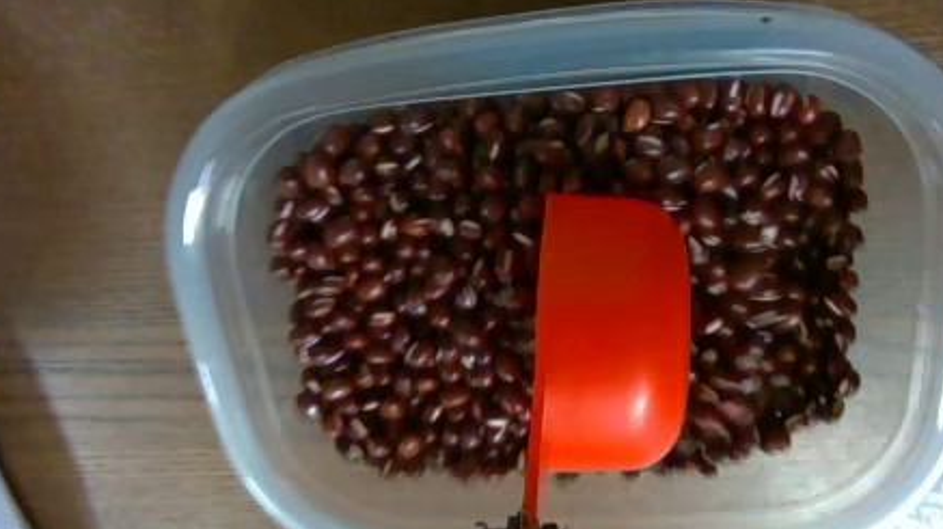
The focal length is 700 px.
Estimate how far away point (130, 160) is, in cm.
21.5
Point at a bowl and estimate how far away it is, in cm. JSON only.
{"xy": [752, 521], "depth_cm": 16.0}
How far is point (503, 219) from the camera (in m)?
0.158
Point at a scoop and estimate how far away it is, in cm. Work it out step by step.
Location: (611, 368)
Edges: (604, 470), (621, 200)
Size in the image = √((621 - 604)² + (470 - 200)²) = 271 px
Actual size ≈ 5.1 cm
Distance from the camera = focal length · actual size / size in the image = 700 · 5.1 / 271 = 13.2 cm
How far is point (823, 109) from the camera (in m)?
0.148
